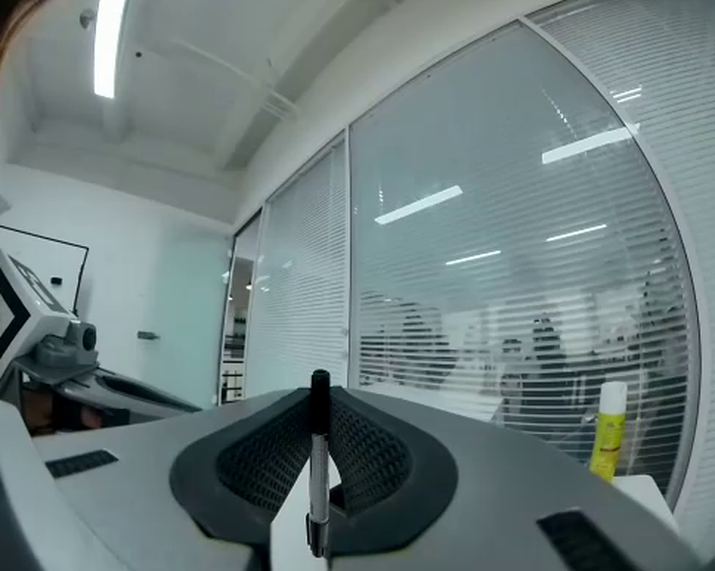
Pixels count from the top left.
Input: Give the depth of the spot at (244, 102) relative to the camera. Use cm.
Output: 169.3 centimetres
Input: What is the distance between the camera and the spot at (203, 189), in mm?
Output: 2243 millimetres
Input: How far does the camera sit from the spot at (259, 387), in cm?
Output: 133.9 centimetres
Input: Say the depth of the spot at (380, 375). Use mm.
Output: 775 millimetres
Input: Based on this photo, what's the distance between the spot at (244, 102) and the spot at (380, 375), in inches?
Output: 105.0 inches
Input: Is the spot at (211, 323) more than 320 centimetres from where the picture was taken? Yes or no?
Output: No
